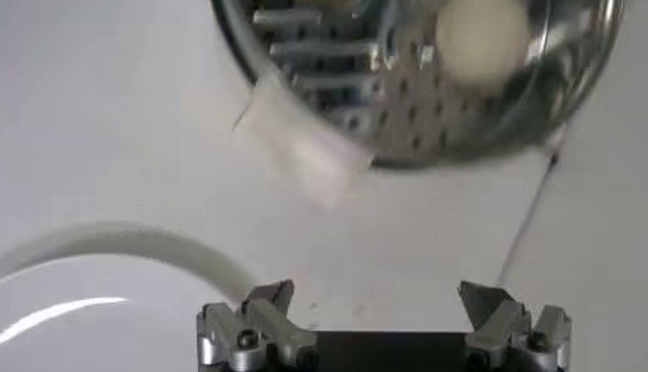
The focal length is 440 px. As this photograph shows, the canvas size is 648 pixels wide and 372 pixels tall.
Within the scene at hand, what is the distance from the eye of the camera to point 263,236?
0.463 metres

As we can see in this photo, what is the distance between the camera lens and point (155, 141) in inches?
17.22

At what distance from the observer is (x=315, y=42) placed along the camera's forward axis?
1.067ft

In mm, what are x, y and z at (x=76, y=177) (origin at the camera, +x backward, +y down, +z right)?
(-422, -8, -228)

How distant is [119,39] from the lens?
429 mm

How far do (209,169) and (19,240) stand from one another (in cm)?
17.5

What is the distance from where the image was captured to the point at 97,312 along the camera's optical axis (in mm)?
424

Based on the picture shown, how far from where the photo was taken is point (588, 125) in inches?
22.13

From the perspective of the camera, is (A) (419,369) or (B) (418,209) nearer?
(A) (419,369)

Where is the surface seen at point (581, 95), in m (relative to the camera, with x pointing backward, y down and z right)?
(-0.296, -0.064, 0.183)

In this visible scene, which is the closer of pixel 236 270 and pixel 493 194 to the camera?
pixel 236 270

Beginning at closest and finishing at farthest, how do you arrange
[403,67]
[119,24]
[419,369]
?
[419,369] < [403,67] < [119,24]

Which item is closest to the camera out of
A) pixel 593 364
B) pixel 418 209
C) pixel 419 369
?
pixel 419 369

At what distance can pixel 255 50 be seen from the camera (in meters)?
0.268

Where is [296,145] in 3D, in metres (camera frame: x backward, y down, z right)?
(-0.269, -0.025, -0.016)

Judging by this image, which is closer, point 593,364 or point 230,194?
point 230,194

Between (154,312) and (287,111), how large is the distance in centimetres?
27.7

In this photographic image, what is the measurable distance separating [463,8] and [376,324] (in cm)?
34.1

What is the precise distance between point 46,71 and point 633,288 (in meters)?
0.758

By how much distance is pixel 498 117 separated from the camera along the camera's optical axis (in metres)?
0.353

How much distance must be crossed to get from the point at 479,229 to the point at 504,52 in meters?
0.265

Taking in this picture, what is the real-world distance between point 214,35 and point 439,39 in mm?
231

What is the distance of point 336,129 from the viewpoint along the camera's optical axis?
271mm
